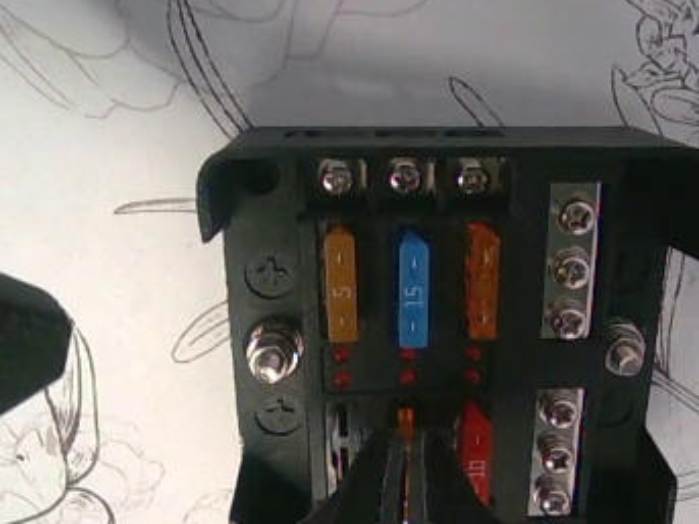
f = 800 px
- What is the separation between the fingertips and the fuse box at <459, 347>? (Unit: mm) Leave out the unit.
= 24
